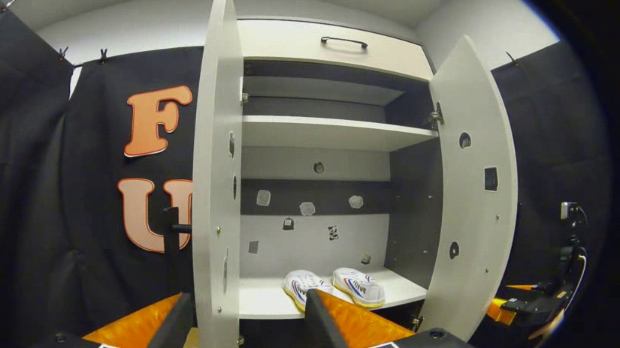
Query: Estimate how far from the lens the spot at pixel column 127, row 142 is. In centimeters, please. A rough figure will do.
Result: 71 centimeters
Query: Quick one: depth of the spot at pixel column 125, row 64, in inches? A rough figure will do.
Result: 29 inches
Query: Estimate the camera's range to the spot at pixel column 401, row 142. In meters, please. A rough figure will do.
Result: 0.65 meters
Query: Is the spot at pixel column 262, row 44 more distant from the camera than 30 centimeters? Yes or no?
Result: yes
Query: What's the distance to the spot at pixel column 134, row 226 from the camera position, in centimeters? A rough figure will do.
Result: 70 centimeters
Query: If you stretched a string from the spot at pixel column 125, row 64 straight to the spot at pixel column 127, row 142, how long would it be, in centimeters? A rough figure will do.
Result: 46 centimeters
